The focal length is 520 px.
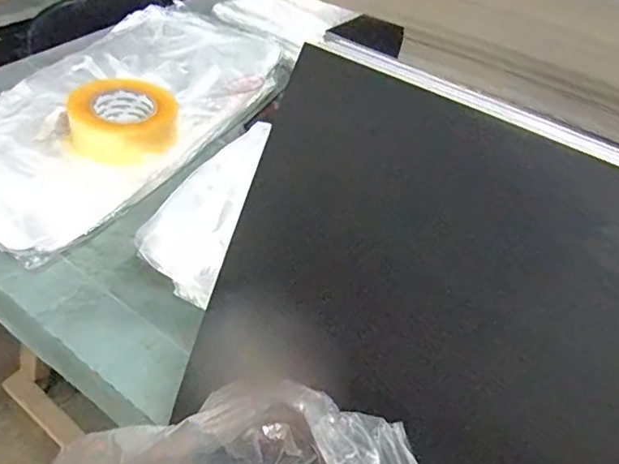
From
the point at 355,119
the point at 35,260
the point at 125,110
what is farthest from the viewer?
the point at 125,110

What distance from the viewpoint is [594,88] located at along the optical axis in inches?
18.59

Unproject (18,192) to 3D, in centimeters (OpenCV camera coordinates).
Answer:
(-32.8, -4.4, 56.9)

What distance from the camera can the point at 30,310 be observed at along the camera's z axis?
497 millimetres

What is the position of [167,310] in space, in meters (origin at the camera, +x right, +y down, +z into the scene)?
(-0.140, 0.077, 0.504)

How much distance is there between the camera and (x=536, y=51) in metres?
0.494

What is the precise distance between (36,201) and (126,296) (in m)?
0.162

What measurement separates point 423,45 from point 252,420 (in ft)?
1.390

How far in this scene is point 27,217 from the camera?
0.547m

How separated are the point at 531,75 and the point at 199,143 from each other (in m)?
0.410

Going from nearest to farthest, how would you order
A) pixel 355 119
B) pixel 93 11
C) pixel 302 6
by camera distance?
pixel 355 119, pixel 302 6, pixel 93 11

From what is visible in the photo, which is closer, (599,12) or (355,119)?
(355,119)

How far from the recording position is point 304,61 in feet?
0.959

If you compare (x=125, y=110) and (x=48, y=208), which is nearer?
(x=48, y=208)

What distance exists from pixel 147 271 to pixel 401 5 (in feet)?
1.248

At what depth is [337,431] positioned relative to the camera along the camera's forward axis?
0.836ft

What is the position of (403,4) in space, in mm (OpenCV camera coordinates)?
(95, -231, 531)

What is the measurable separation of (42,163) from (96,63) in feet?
0.816

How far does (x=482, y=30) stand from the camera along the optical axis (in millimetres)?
515

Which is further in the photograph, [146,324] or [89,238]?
[89,238]

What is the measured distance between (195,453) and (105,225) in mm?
354

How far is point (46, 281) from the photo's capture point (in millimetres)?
513

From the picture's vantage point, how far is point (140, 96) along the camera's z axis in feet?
2.264
